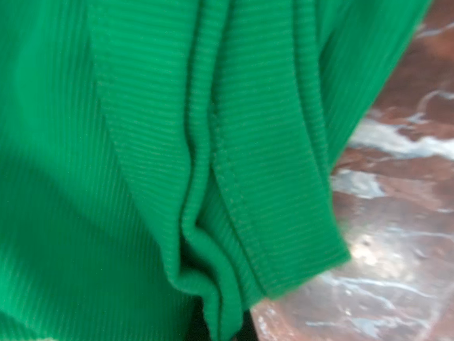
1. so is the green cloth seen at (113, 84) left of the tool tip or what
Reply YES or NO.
YES
